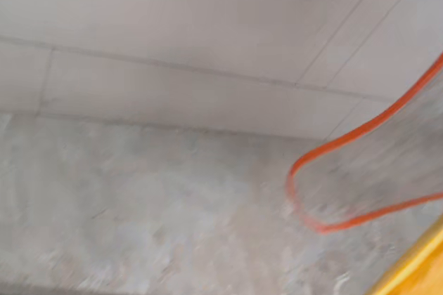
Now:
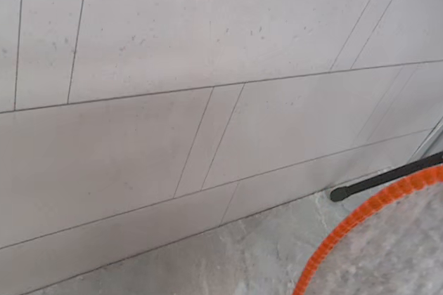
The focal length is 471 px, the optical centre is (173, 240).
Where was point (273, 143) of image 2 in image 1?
[413, 69]
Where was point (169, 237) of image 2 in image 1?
[272, 130]
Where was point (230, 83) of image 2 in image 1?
out of view
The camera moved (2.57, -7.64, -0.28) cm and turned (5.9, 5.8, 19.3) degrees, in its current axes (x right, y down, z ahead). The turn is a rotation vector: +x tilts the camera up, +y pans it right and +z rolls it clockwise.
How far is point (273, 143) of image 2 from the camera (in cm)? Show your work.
Match in image 1: (413, 69)
Lens distortion: small, but non-square pixels can throw off triangulation
Estimated depth ≈ 51.8 cm
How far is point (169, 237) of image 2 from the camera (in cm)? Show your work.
Match in image 1: (272, 130)
Lens distortion: small, but non-square pixels can throw off triangulation
Estimated depth ≈ 53.3 cm
